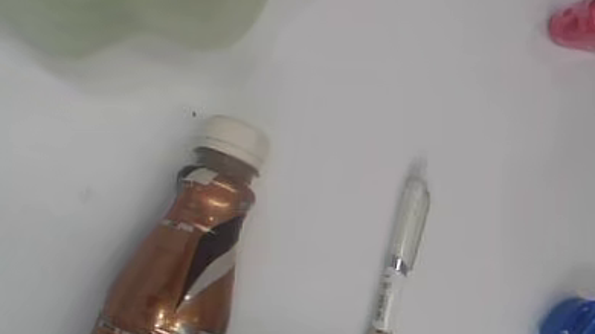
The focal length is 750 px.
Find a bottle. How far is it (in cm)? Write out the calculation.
Location: (160, 330)
Edge pixels: (120, 273), (228, 316)
Size in the image = √((228 - 120)² + (316 - 273)²) = 116 px
Physical size ≈ 5.2 cm
Depth = focal length × physical size / size in the image = 750 × 5.2 / 116 = 33.6 cm
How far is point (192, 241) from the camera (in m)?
0.33
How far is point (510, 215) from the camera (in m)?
0.42
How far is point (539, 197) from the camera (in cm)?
42.2
